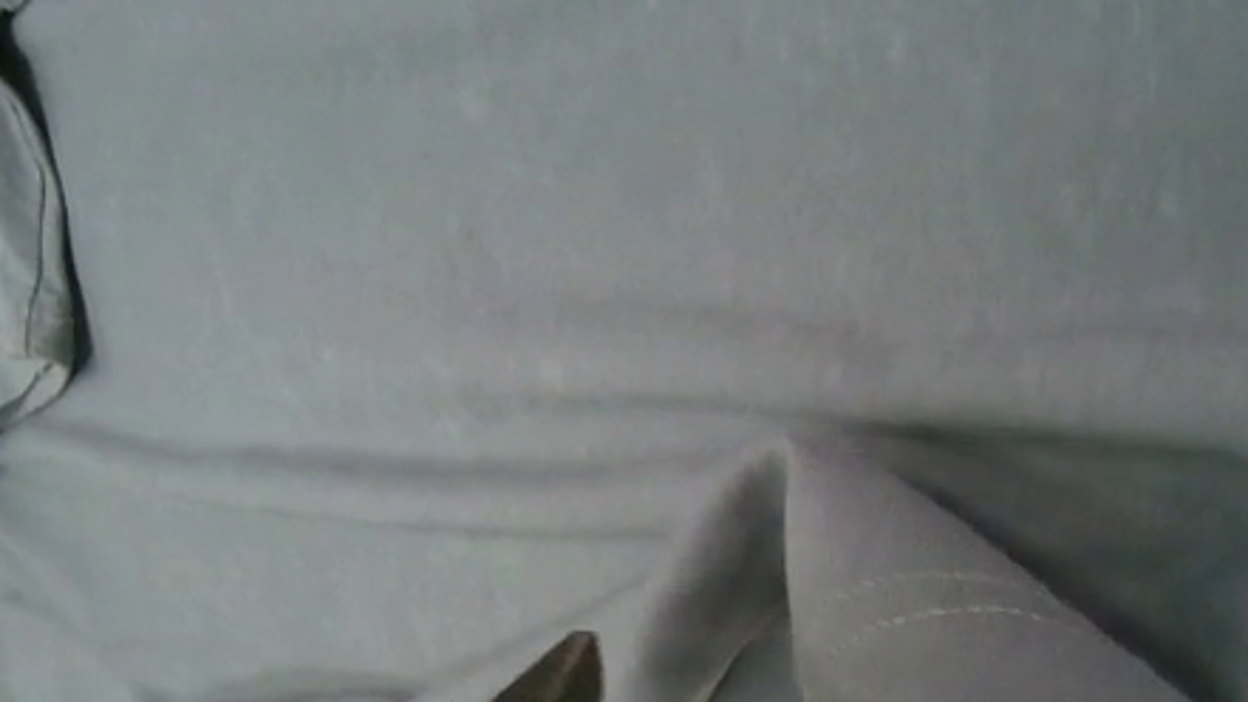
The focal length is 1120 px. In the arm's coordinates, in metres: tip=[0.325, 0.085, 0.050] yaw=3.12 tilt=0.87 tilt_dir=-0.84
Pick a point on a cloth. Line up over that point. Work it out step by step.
Cloth: pixel (921, 273)
Where the gripper would land: (896, 576)
Gap right in the image ~ 0.003 m
Gap up in the image ~ 0.048 m
Image right, in the arm's axes = (cos(yaw), sin(yaw)) = (cos(3.12), sin(3.12)) = (-1.000, 0.022)
Image up, in the arm's axes = (-sin(yaw), cos(yaw)) = (-0.022, -1.000)
Move = gap right * image right + gap up * image up = 0.003 * (-1.000, 0.022) + 0.048 * (-0.022, -1.000) = (-0.004, -0.048) m
Target = tip + move = (0.325, 0.085) + (-0.004, -0.048) = (0.321, 0.037) m
Length of the move = sqrt((-0.004)**2 + (-0.048)**2) = 0.048 m
Lined up already (within 0.02 m)? 0.048 >= 0.02, so no
